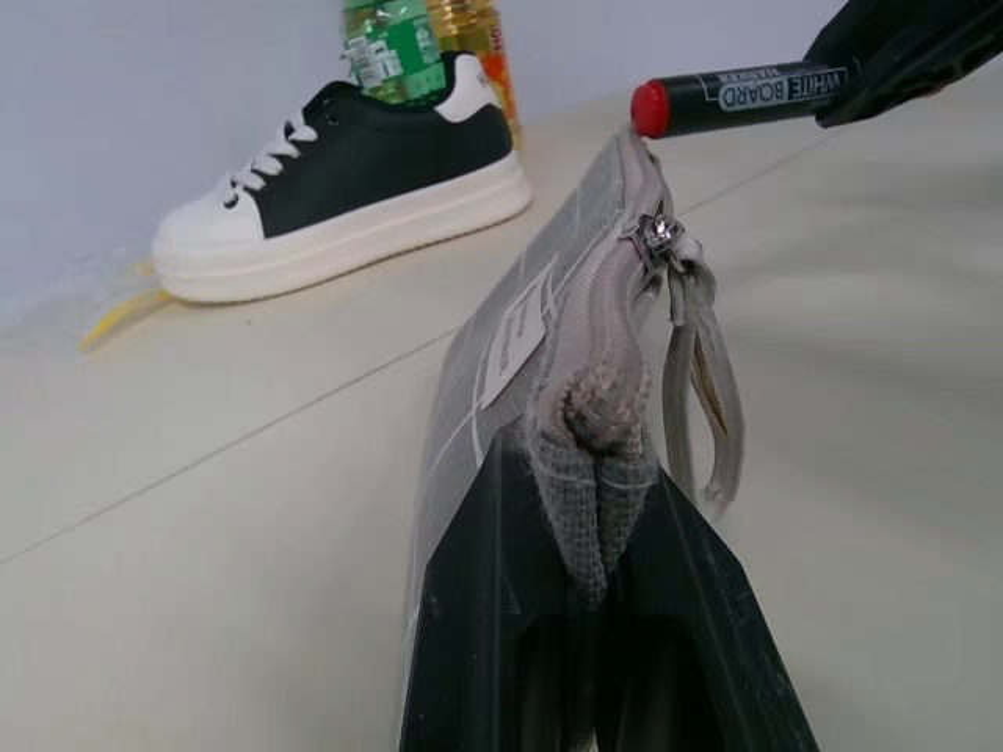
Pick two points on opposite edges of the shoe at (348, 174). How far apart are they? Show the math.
True size ≈ 24.6 cm
Edges: (156, 238), (506, 123)
Size in pixels = √((506 - 156)² + (238 - 123)²) = 368 px
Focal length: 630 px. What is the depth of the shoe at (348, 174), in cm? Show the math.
Distance = focal length × true size / size in pixels = 630 × 24.6 / 368 = 42.1 cm
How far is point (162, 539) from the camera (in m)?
0.219
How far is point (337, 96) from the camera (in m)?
0.399
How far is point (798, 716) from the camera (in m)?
0.055
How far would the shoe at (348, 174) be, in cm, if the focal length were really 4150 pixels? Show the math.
Distance = focal length × true size / size in pixels = 4150 × 24.6 / 368 = 277.4 cm
